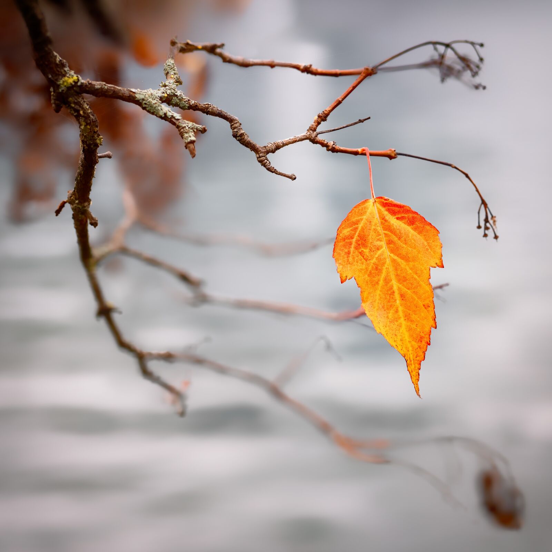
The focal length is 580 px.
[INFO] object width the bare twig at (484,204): 1 mm
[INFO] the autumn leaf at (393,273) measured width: 29 mm
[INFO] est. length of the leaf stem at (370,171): 15 mm
